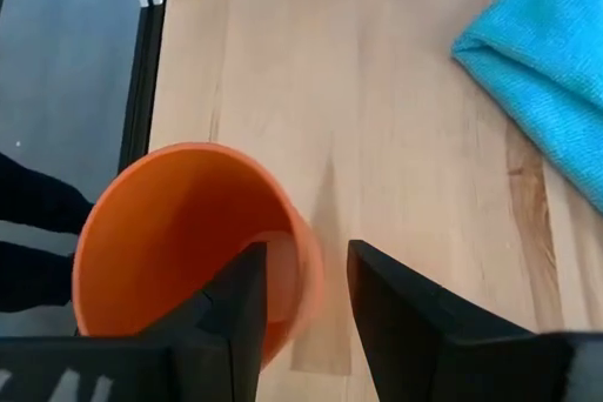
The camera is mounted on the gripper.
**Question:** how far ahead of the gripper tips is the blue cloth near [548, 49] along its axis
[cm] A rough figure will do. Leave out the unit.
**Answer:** 10

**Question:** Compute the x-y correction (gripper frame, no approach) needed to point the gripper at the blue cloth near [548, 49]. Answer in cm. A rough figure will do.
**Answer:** 12 to the right and 6 up

